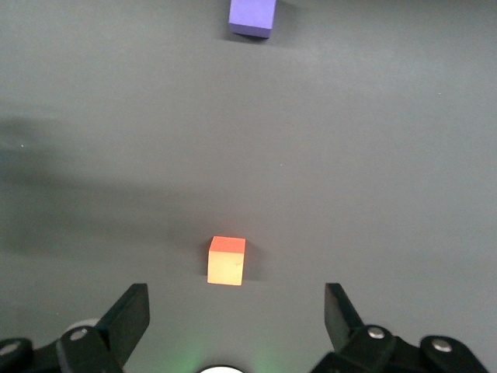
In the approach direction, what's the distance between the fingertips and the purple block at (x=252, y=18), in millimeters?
288 mm

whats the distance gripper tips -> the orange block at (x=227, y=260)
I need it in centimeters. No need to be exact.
36 cm

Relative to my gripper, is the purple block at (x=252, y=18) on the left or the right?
right

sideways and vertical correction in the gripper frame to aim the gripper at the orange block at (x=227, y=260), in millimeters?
left: 26 mm; down: 106 mm

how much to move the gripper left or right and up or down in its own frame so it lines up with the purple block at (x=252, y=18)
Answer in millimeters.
right: 17 mm; up: 266 mm

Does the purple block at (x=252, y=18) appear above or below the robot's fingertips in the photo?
above

